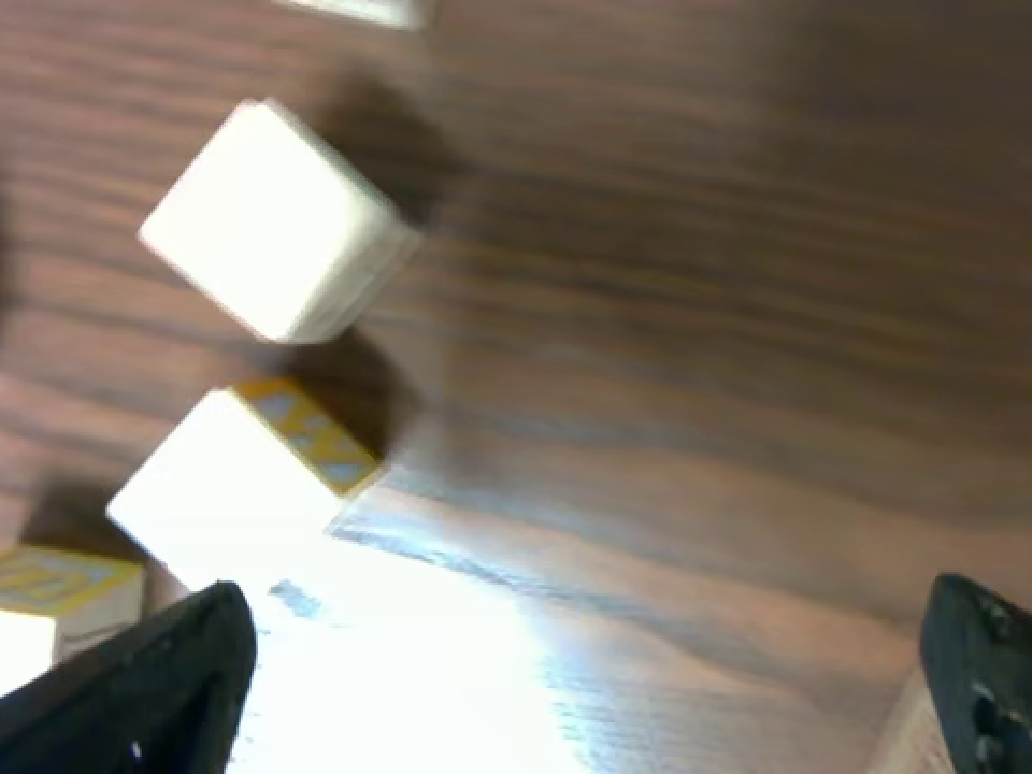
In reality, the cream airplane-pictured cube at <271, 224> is 4 centimeters wide.
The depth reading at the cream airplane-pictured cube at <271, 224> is 12 centimeters.
